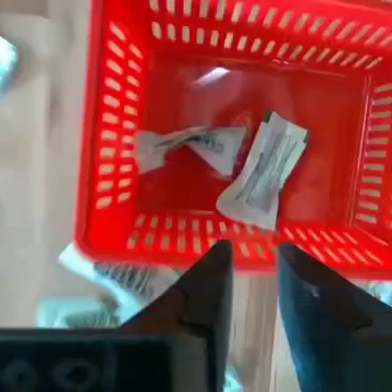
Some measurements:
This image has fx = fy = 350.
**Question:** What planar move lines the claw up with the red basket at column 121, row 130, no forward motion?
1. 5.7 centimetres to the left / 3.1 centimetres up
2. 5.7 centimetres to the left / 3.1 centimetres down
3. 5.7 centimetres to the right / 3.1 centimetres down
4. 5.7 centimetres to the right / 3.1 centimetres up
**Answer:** 1

